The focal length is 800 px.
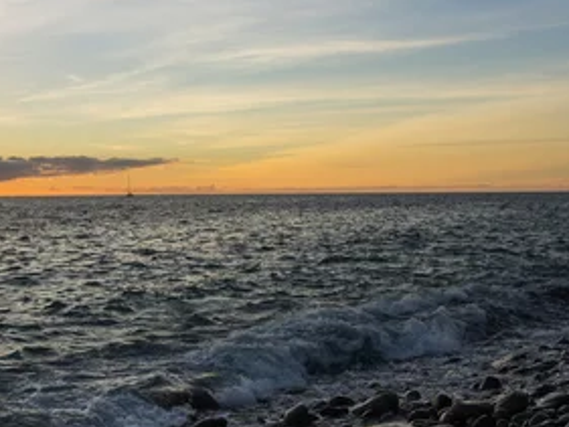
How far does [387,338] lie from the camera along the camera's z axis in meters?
16.9

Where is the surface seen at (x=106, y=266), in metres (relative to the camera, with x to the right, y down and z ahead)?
(-7.29, 2.15, 32.77)

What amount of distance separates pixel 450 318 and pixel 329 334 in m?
3.42

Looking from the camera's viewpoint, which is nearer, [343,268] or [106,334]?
[106,334]

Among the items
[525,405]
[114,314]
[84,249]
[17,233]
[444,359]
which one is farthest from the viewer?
[17,233]

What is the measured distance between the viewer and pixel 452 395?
1273 cm

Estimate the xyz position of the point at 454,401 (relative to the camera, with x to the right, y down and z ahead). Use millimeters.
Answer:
(2438, 2705, 11780)

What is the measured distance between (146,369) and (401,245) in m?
26.2

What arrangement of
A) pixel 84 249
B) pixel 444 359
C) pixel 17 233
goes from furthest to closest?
pixel 17 233 → pixel 84 249 → pixel 444 359

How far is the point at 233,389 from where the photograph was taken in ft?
43.6

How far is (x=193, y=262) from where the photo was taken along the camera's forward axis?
33567mm

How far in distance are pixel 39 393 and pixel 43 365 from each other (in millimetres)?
2120

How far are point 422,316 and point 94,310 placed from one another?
8313mm

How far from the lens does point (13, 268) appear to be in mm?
32095

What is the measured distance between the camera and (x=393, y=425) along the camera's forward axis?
9.79 metres

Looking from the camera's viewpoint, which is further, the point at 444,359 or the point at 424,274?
the point at 424,274

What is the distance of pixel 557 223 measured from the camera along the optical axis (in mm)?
59619

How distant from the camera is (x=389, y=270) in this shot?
1139 inches

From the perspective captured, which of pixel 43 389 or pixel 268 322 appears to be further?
pixel 268 322

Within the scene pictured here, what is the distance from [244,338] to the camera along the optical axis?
16.5 metres

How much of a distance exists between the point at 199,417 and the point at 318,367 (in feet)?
12.2

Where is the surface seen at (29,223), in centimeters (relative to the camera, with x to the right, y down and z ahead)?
(-2461, 99, 7692)

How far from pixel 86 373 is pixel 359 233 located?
3784 centimetres
